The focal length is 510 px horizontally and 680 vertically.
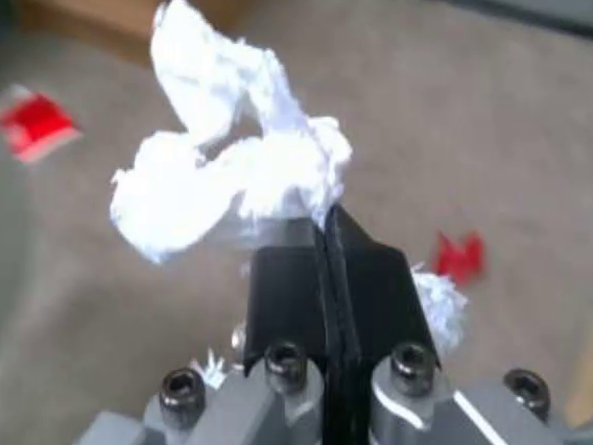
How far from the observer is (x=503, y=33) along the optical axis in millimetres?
728

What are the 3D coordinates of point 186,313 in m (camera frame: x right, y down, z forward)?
(-0.120, 0.074, 0.543)

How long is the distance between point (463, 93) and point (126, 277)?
18.03 inches

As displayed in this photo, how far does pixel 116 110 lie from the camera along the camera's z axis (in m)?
0.738

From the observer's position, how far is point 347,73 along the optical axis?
71.5 centimetres

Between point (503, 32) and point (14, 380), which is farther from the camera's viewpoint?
point (503, 32)

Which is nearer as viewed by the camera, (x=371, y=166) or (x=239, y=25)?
(x=371, y=166)

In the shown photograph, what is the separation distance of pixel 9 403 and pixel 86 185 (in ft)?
0.782

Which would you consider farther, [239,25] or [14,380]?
[239,25]

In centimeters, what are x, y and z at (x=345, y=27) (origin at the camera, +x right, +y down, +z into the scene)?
(7.1, -21.9, 76.9)

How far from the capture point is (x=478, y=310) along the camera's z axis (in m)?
0.514

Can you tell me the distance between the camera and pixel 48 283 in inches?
22.91

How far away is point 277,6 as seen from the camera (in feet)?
2.675

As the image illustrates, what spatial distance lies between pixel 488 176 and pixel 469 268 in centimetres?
10.9

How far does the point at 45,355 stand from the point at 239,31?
0.473m

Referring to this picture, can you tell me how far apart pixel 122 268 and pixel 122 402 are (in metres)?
0.131

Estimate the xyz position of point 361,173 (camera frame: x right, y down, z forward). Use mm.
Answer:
(78, -44, 621)

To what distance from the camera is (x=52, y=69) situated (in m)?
0.807

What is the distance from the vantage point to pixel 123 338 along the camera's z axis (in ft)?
1.752

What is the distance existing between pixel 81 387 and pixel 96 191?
221 millimetres

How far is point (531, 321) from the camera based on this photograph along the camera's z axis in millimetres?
502
